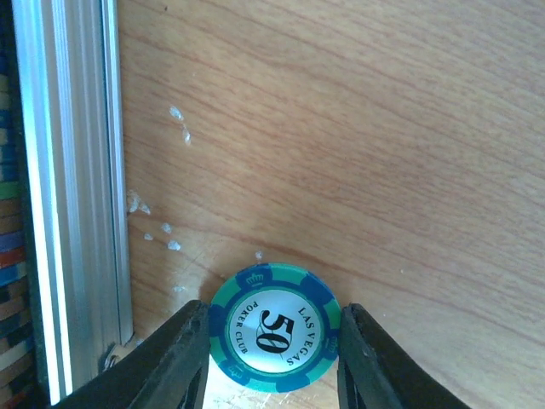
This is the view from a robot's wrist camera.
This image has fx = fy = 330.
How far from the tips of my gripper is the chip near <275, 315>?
About 0.3 cm
